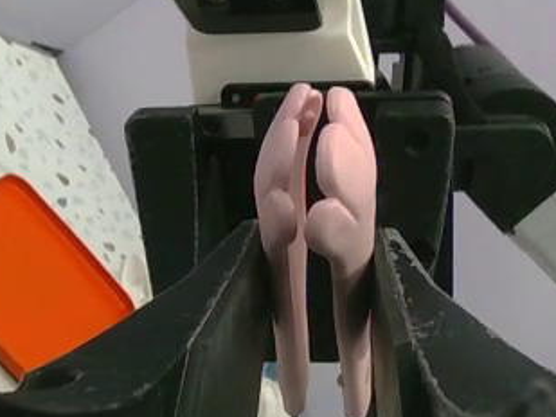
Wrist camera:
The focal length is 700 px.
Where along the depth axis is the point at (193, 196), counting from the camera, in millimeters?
around 214 mm
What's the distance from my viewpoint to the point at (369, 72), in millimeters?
around 225 mm
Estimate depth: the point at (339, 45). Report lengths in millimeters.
around 216 mm
